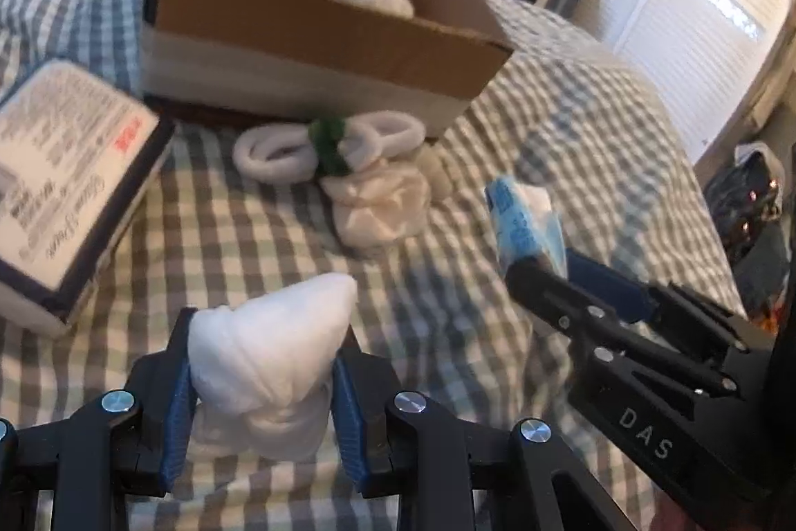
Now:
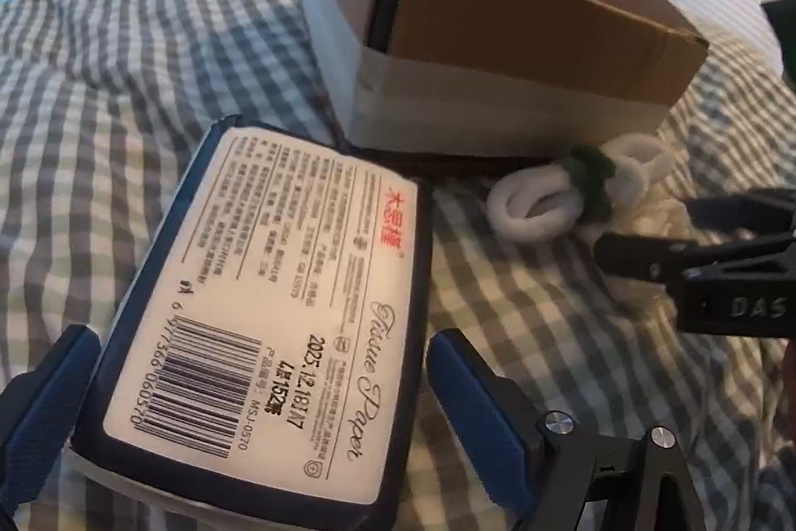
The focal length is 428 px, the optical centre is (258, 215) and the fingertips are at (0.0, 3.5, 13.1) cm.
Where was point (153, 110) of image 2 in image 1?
[32, 50]
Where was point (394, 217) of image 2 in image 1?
[129, 132]
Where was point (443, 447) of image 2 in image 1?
[140, 302]
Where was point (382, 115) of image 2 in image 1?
[156, 71]
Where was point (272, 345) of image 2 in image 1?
[24, 179]
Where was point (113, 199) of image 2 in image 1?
out of view
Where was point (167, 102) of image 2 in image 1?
[40, 45]
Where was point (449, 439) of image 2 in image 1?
[145, 298]
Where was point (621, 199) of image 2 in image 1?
[351, 158]
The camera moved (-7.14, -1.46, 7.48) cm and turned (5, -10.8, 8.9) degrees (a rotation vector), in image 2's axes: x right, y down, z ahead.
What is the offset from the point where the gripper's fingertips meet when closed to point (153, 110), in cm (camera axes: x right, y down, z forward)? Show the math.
Match in image 1: (32, 50)
Lens distortion: too large to triangulate
Depth ≈ 24.0 cm
Right of the camera ≈ -6.2 cm
Down from the camera ≈ -6.1 cm
From the fingertips = (right, down, depth) - fingertips = (-6.2, -6.1, 24.0) - (0.0, 3.5, 13.1) = (-6.2, -9.6, 10.9) cm
Is that point where the fingertips would close? no
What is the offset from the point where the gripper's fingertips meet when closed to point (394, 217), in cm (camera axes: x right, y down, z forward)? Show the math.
Match in image 1: (129, 132)
Lens distortion: too large to triangulate
Depth ≈ 12.8 cm
Right of the camera = (x - centre x) · depth / focal length = (394 - 258) · 12.8 / 428 = 4.1 cm
Down from the camera = (y - centre y) · depth / focal length = (217 - 215) · 12.8 / 428 = 0.1 cm
From the fingertips = (right, down, depth) - fingertips = (4.1, 0.1, 12.8) - (0.0, 3.5, 13.1) = (4.1, -3.4, -0.3) cm
Is that point where the fingertips would close? no
